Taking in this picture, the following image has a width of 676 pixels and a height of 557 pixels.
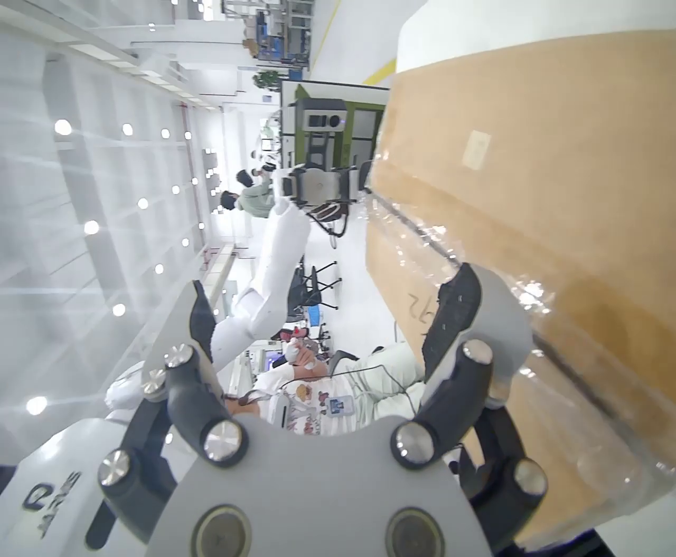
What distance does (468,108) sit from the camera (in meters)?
0.144

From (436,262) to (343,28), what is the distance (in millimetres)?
4013

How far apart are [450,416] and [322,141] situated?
401 mm

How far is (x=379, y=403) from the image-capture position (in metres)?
0.913

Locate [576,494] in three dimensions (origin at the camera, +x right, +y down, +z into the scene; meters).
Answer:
(0.110, 0.097, 0.092)

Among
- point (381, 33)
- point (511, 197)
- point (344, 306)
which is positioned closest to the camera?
point (511, 197)

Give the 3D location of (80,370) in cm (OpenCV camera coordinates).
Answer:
(-339.8, 139.3, 332.9)

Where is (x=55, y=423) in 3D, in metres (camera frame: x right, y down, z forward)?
(-3.390, 1.935, 2.894)

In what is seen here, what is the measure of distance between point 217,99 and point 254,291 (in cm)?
698.5

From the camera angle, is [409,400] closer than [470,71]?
No

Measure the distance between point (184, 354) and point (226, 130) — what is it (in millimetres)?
7068

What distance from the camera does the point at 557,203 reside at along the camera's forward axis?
96 millimetres

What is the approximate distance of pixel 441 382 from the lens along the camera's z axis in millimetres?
68

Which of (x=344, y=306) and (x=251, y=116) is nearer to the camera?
(x=344, y=306)

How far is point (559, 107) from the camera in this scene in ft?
0.304

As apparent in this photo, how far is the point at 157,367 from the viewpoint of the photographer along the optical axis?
0.254 feet

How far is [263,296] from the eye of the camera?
529 mm

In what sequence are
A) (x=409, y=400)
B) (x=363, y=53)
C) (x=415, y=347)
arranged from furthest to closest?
(x=363, y=53) > (x=409, y=400) > (x=415, y=347)

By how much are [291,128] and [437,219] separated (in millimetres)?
1924

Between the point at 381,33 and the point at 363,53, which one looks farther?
the point at 363,53

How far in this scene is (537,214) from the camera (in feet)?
0.344

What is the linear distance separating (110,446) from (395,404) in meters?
0.784

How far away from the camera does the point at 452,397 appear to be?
0.203ft
